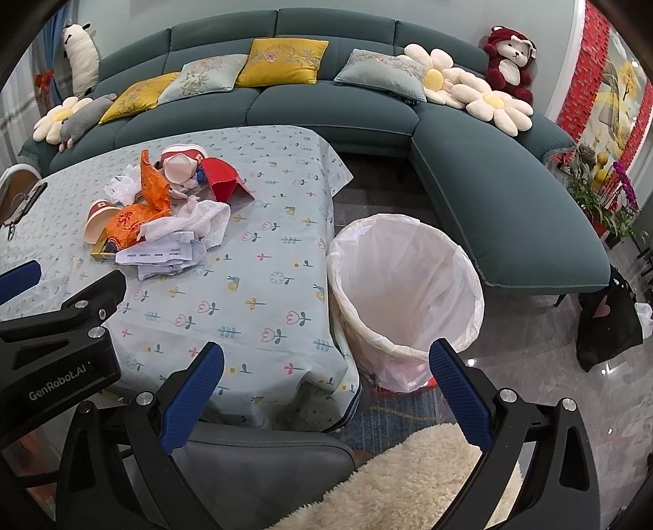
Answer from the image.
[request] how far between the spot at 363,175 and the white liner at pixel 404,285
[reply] Estimated: 87 centimetres.
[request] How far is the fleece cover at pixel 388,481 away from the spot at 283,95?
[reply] My estimate is 118 centimetres.
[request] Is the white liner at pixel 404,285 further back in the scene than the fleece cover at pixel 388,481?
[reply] yes
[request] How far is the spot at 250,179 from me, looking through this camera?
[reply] About 39 centimetres.
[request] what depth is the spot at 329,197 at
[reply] The depth is 42 centimetres.
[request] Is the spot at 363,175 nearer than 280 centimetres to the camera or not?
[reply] yes
